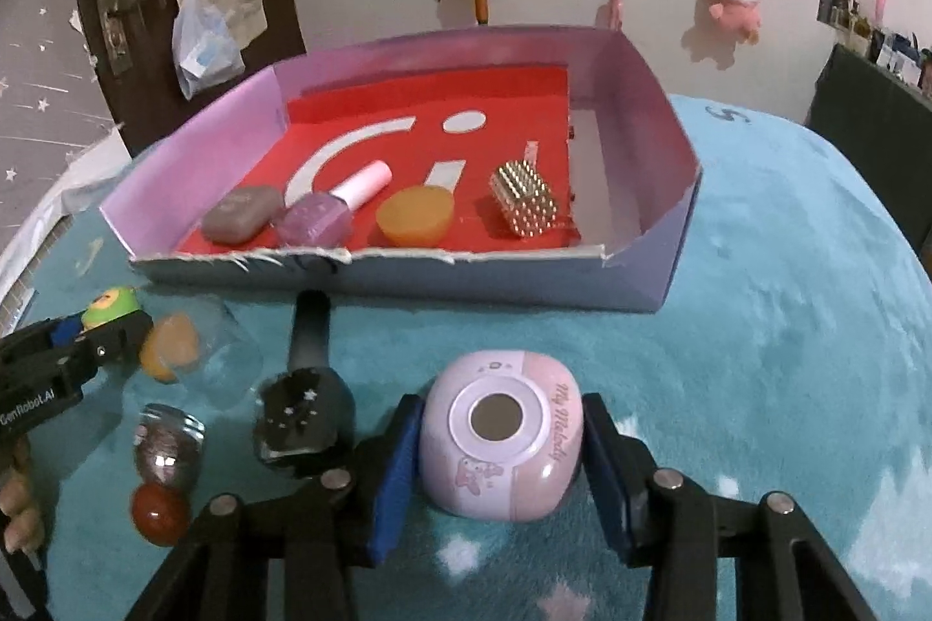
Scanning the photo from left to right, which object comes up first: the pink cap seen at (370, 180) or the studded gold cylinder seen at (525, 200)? The pink cap.
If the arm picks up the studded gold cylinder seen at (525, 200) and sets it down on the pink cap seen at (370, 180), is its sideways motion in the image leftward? Yes.
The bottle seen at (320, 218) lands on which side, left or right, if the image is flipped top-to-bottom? Left.
